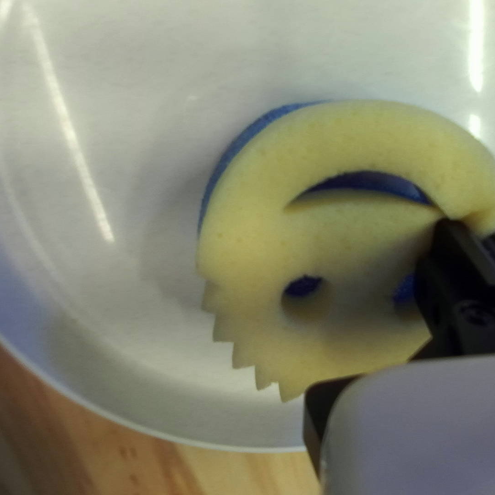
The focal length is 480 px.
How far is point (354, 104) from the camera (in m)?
0.13
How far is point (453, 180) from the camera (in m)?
0.14
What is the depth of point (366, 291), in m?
0.15
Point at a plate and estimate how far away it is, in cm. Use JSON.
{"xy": [134, 366], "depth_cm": 19.4}
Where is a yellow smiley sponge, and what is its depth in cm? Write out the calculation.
Location: (343, 228)
Edges: (254, 368), (417, 107)
Size in pixels = √((417 - 254)² + (368 - 107)²) = 308 px
Real size ≈ 9.7 cm
Depth = focal length × real size / size in pixels = 480 × 9.7 / 308 = 15.1 cm
